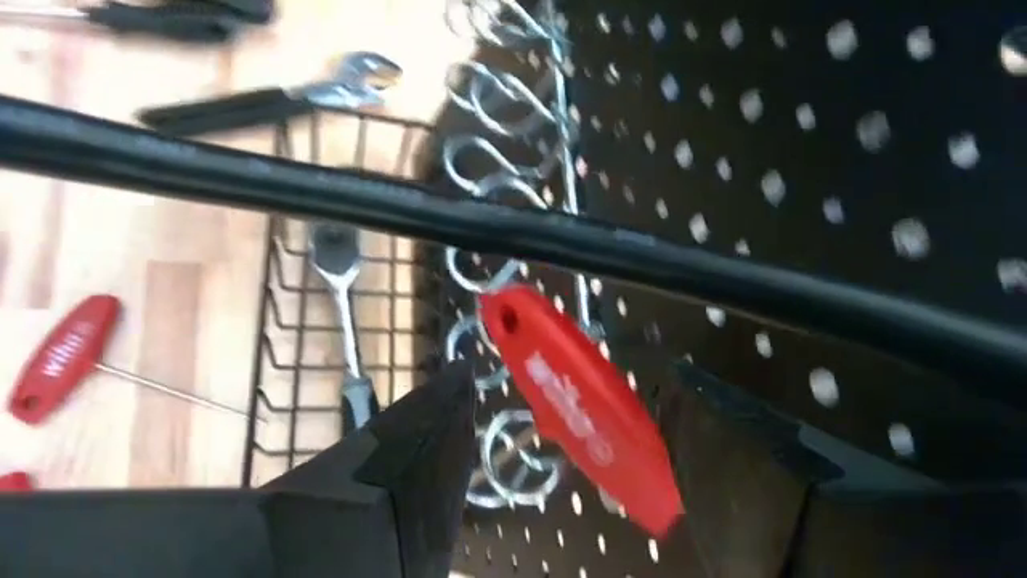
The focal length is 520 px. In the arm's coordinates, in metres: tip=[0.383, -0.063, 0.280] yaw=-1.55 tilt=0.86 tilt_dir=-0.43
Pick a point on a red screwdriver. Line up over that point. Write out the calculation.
Red screwdriver: at (61, 363)
Going straight down, the gripper lands at: (573, 377)
Error right in the picture ~ -0.161 m
Error up in the picture ~ 0.044 m
Picture right, in the arm's axes = (cos(yaw), sin(yaw)) = (cos(-1.55), sin(-1.55)) = (0.021, -1.000)
Picture up, in the arm's axes = (-sin(yaw), cos(yaw)) = (1.000, 0.021)
Move = error right * picture right + error up * picture up = -0.161 * (0.021, -1.000) + 0.044 * (1.000, 0.021) = (0.041, 0.162) m
New position = tip + move = (0.383, -0.063) + (0.041, 0.162) = (0.424, 0.099) m
Length of the move = sqrt(0.041**2 + 0.162**2) = 0.167 m
Lined up before the move (within 0.02 m)? 0.167 >= 0.02, so no
